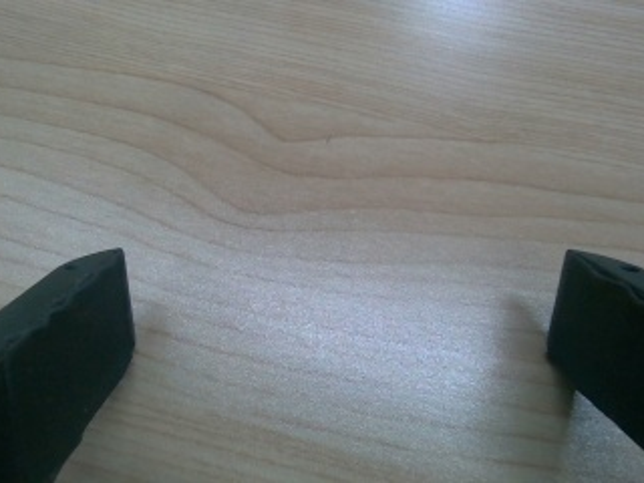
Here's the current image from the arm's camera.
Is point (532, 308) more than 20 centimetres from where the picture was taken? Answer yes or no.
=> No
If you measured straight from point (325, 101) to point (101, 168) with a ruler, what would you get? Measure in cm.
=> Looks like 7 centimetres.
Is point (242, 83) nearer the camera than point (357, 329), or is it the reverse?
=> The closer one is point (357, 329).
